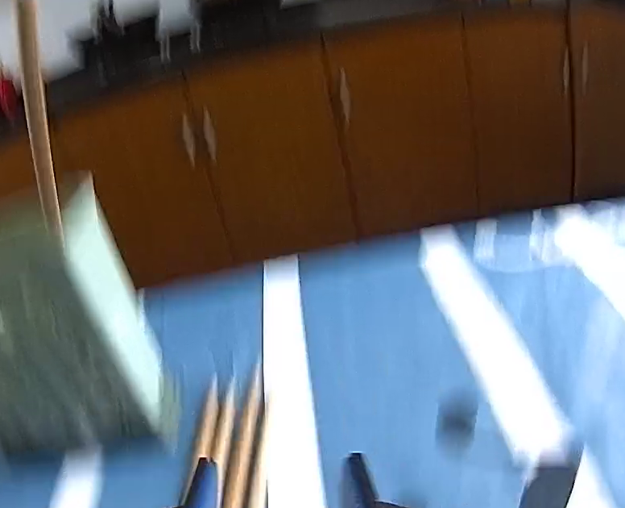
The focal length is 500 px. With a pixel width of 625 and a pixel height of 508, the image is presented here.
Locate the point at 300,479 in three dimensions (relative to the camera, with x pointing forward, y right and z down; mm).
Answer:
(244, -6, 118)

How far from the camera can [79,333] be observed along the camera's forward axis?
225 millimetres

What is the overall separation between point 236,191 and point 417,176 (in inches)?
21.59

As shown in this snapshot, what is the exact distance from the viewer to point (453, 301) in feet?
1.174

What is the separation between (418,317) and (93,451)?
0.239 m

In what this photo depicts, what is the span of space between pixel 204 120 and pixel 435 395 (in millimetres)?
1194

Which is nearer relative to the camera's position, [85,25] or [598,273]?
[598,273]

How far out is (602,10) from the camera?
130.4 cm

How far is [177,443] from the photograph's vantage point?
28.0 centimetres

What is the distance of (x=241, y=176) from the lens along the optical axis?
1.416 meters

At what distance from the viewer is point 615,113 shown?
1479 millimetres

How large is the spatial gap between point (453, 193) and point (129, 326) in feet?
4.676

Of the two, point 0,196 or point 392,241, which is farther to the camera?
point 392,241

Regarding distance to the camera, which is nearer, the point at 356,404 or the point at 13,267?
the point at 13,267

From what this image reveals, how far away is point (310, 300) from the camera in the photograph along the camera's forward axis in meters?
0.390

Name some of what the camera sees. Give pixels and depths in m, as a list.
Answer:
- green holder (49,322): 0.219 m

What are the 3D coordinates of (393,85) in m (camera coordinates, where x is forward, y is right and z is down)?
(1.366, 0.233, -0.488)

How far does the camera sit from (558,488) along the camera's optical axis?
0.676 ft
